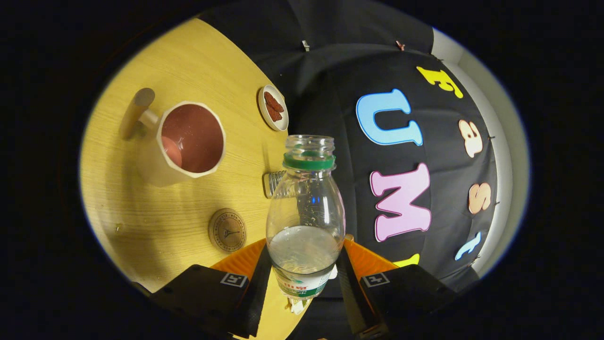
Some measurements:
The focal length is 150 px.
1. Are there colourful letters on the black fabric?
Yes, there are colourful letters on the black fabric.
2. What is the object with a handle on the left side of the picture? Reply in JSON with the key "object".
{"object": "mug"}
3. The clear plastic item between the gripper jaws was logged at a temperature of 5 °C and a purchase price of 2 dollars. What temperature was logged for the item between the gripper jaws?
5 °C
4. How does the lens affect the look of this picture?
Fisheye distortion with black corners
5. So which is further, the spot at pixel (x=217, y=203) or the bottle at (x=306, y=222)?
The farther one is the spot at pixel (x=217, y=203).
